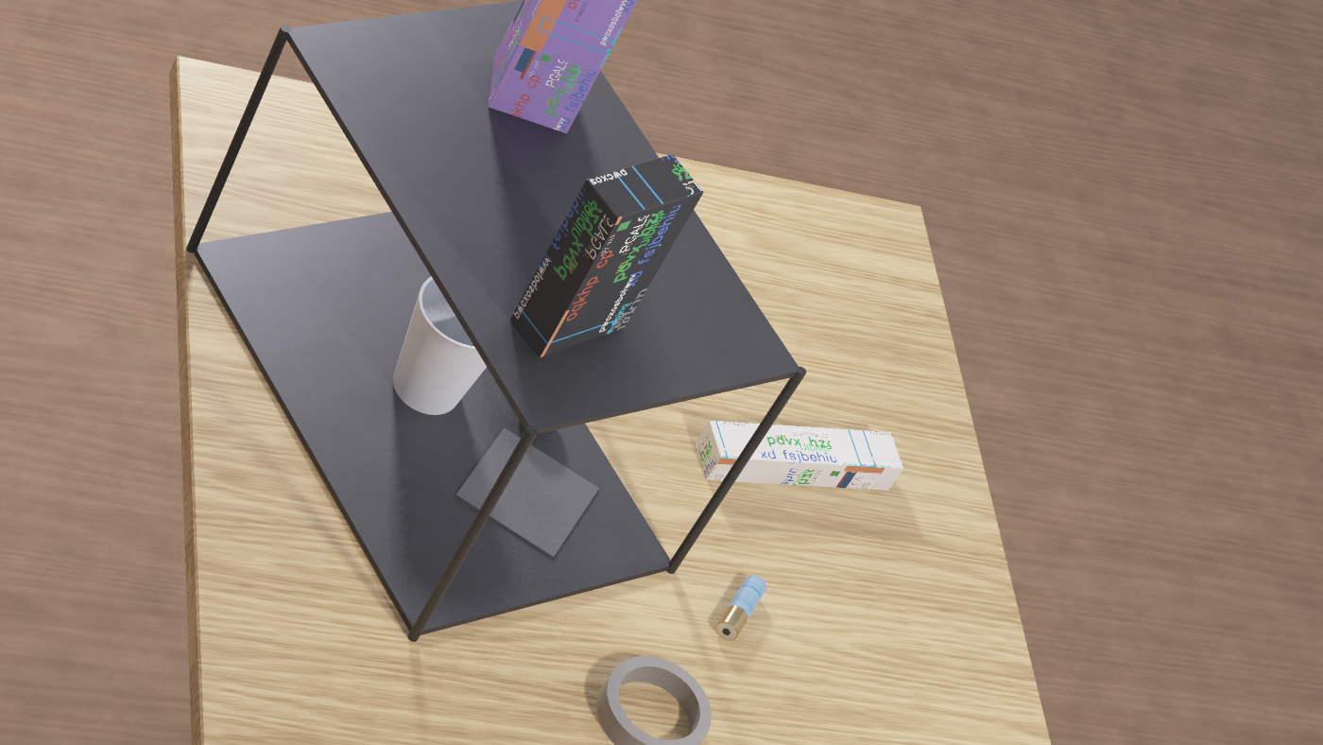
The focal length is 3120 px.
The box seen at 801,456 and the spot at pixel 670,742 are 1.3 feet apart.
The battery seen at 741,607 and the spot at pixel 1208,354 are 6.5 feet apart.
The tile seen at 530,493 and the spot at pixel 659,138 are 5.6 feet apart.
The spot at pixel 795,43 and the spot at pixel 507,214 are 7.1 feet apart.
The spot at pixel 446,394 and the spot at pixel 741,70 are 6.3 feet apart.
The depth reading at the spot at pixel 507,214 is 8.6 feet.
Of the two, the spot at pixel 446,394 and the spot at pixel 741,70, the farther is the spot at pixel 741,70.
